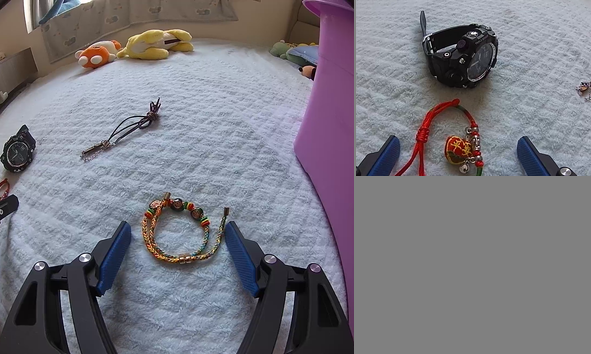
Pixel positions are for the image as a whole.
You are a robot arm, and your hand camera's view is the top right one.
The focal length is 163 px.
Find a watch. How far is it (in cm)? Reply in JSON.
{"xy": [466, 57], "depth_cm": 12.2}
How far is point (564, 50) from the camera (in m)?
0.19
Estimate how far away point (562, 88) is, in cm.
15.2
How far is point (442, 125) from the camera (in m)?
0.12
